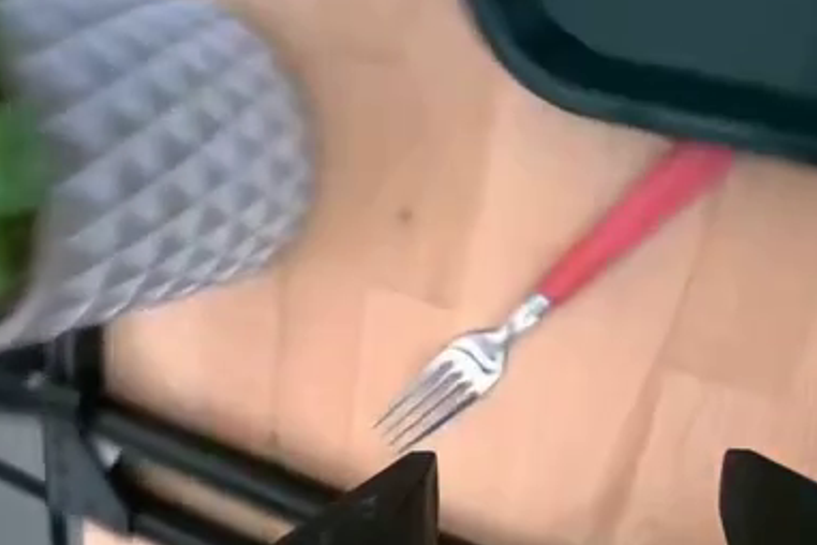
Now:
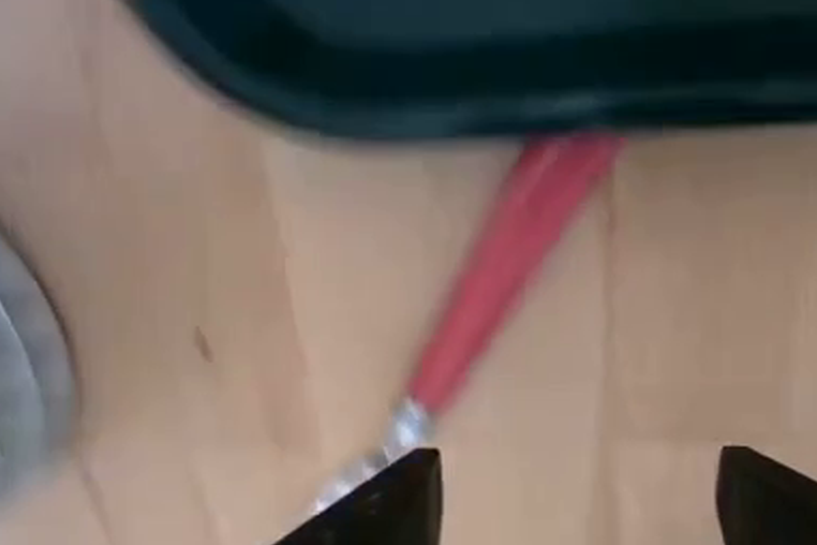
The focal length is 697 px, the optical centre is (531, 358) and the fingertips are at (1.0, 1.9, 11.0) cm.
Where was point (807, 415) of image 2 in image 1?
[806, 386]
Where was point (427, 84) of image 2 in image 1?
[629, 85]
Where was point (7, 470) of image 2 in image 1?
[232, 262]
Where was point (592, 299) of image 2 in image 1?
[685, 262]
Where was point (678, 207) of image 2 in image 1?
[762, 217]
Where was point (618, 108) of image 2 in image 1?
[752, 137]
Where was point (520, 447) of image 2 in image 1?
[598, 353]
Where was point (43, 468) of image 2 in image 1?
[257, 268]
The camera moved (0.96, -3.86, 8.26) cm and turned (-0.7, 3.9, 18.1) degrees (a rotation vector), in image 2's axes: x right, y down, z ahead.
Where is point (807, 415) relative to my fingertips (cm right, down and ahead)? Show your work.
In image 1: (806, 386)
Lens distortion: small
With the camera's turn undone = (806, 386) rotated by (0.7, -3.9, -18.1) degrees = (747, 300)
Shift in y = 300 − 415 = -115 px
Pixels from centre = 300 − 358 = -58 px
Depth = (focal length × move down − pixels from centre × move ahead) ÷ shift = (697 × (-3.86) − (-58) × 8.26) ÷ (-115) = (-2690.42 − (-479.08)) ÷ (-115) = -2211.34 ÷ (-115) = 19.2 cm
Right of the camera = (x − centre x) × depth ÷ focal length = (807 − 531) × 19.2 ÷ 697 = 7.6 cm
Down from the camera = (y − centre y) × depth ÷ focal length = (415 − 358) × 19.2 ÷ 697 = 1.6 cm
Offset = (right, down, depth) − fingertips = (7.6, 1.6, 19.2) − (1.0, 1.9, 11.0) = (6.6, -0.3, 8.2) cm
Is that point where the fingertips would close? no
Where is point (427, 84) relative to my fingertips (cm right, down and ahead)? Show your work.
In image 1: (629, 85)
Lens distortion: small
With the camera's turn undone = (629, 85) rotated by (0.7, -3.9, -18.1) degrees = (491, 67)
Shift in x = 491 − 427 = 64 px
Pixels from centre = 491 − 531 = -40 px
Depth = (focal length × move right − pixels from centre × move ahead) ÷ shift = (697 × 0.96 − (-40) × 8.26) ÷ 64 = (669.12 − (-330.4)) ÷ 64 = 999.52 ÷ 64 = 15.6 cm
Right of the camera = (x − centre x) × depth ÷ focal length = (427 − 531) × 15.6 ÷ 697 = -2.3 cm
Down from the camera = (y − centre y) × depth ÷ focal length = (84 − 358) × 15.6 ÷ 697 = -6.1 cm
Offset = (right, down, depth) − fingertips = (-2.3, -6.1, 15.6) − (1.0, 1.9, 11.0) = (-3.3, -8.0, 4.6) cm
Is that point where the fingertips would close? no
